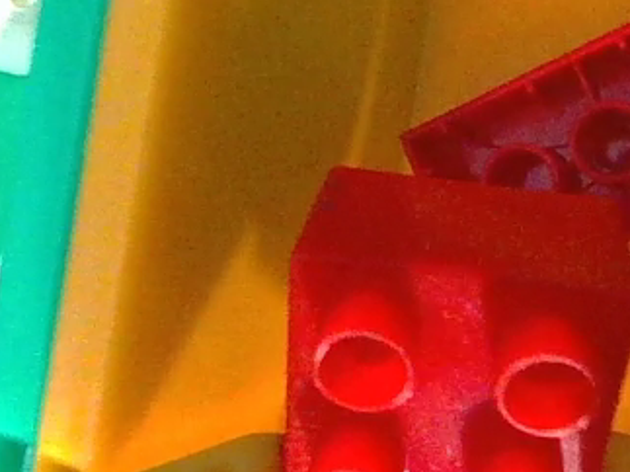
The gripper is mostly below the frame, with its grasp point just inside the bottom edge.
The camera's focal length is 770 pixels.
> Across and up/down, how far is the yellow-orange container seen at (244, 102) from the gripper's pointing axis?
left by 2.5 cm and up by 3.7 cm
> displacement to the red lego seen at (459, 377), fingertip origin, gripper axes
right by 0.2 cm, up by 2.5 cm and back by 1.2 cm
